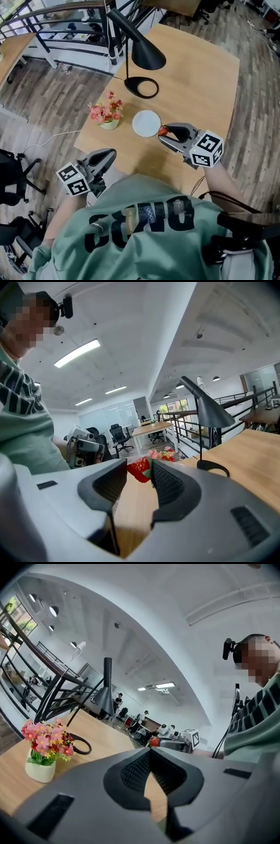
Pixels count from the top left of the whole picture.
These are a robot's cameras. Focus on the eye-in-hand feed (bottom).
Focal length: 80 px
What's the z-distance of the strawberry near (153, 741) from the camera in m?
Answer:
0.25
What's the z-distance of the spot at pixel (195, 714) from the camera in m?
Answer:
3.12
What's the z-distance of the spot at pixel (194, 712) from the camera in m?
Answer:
3.24
